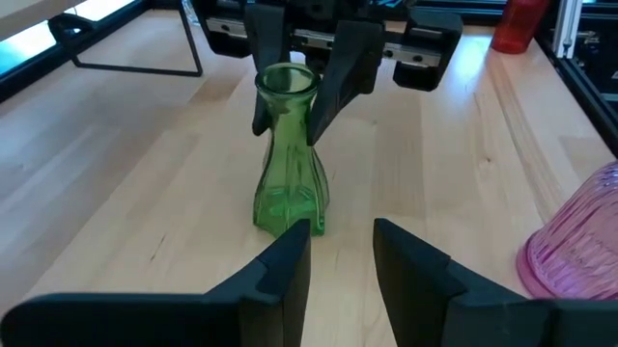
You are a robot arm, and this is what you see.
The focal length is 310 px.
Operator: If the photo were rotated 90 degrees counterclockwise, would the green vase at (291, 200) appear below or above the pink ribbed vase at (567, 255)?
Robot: below
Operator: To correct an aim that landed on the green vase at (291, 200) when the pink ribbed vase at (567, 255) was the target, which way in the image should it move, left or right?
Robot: right
